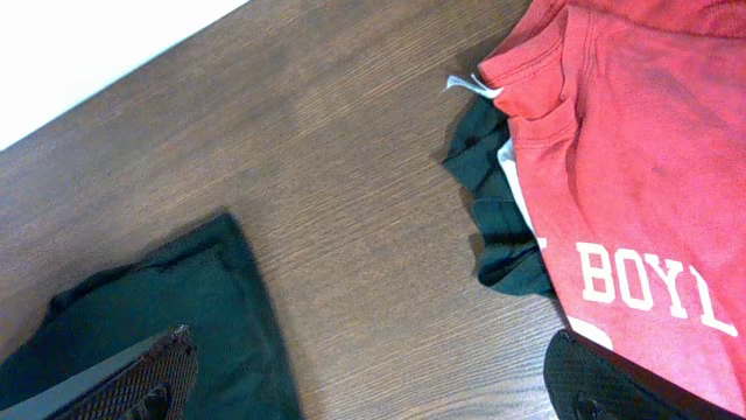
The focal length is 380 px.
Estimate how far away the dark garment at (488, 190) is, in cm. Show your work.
Actual size ≈ 14.8 cm
Opposite edges: (467, 112), (516, 294)
Apparent size = √((516 - 467)² + (294 - 112)²) = 188 px
Distance from the camera = focal length × actual size / apparent size = 380 × 14.8 / 188 = 29.9 cm
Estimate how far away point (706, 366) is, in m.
0.250
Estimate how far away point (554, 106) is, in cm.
28.1
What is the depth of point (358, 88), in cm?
33.4
